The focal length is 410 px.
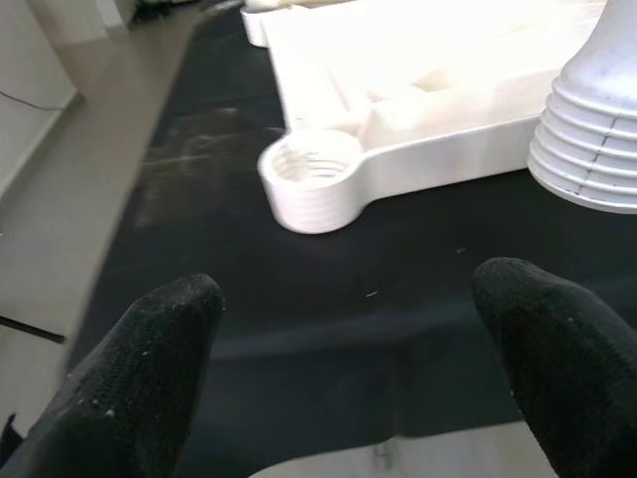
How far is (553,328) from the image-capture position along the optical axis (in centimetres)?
6.9

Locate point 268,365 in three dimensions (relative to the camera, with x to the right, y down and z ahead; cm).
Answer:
(-2.6, 6.1, 19.5)

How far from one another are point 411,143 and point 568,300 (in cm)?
16.0

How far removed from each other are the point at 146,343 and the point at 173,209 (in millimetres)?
214

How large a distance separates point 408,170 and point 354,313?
0.089 m

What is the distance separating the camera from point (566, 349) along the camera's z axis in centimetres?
6.6

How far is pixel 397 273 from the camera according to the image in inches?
8.39

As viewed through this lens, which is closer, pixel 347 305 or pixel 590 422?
pixel 590 422

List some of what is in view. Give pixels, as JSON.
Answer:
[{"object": "socket", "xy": [316, 180]}]

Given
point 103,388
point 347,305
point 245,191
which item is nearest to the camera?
point 103,388

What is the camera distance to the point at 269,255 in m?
0.233

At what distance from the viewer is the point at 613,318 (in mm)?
67

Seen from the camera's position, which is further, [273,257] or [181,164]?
[181,164]

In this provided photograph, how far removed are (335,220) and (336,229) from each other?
10mm

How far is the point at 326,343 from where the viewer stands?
19.6cm

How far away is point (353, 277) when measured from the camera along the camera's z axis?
0.215 meters

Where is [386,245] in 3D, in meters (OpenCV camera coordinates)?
(0.036, 0.003, 0.227)

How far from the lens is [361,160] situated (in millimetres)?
219
